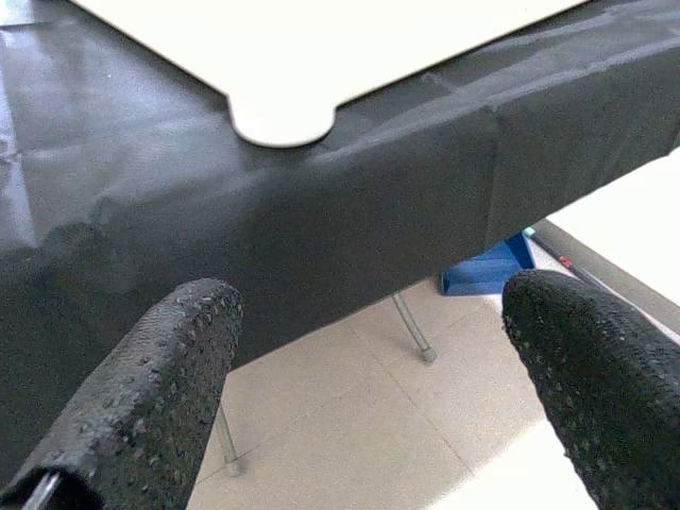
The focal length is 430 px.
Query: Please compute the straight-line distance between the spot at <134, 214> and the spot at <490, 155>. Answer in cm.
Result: 21.0 cm
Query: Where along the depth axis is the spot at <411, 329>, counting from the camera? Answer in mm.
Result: Roughly 932 mm from the viewpoint.
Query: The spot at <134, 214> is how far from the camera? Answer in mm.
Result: 190 mm or so.
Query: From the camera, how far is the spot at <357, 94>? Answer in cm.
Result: Maybe 26.5 cm.
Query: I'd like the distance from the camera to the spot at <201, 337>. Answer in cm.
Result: Maybe 7.6 cm.
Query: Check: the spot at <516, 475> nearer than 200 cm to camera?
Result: yes
